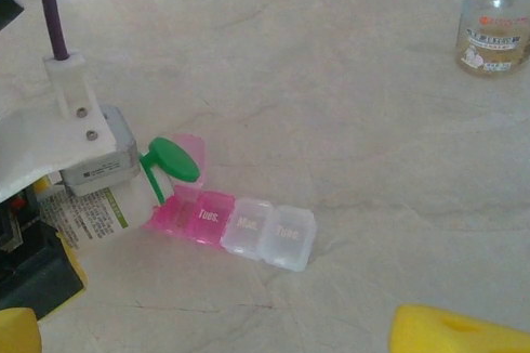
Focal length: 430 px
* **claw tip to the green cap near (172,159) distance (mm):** 191
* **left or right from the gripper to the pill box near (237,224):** right
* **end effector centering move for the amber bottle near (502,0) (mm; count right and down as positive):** [188, -50]
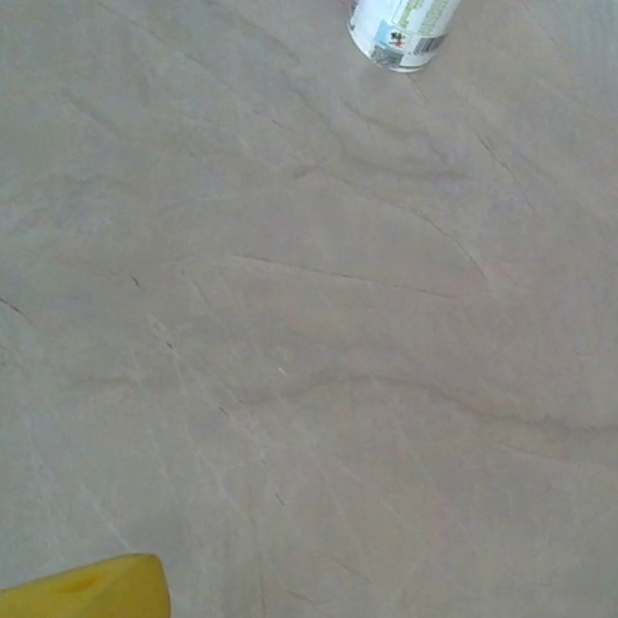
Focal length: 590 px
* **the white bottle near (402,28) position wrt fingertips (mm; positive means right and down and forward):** [3, -93, 247]
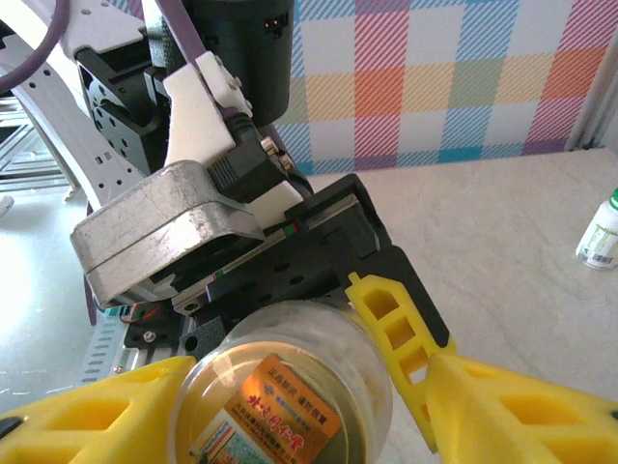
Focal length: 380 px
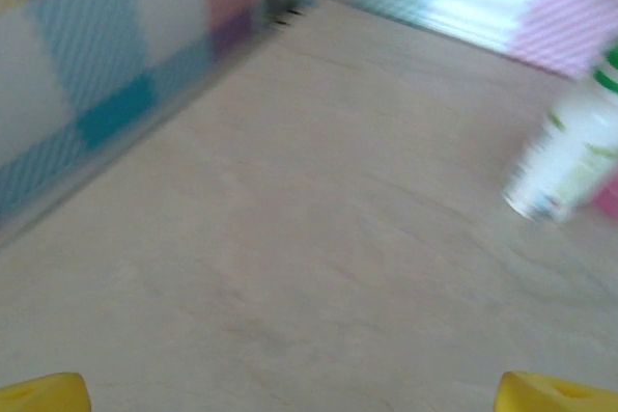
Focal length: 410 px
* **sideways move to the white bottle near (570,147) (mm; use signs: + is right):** 158
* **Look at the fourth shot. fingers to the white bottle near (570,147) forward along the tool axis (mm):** 159
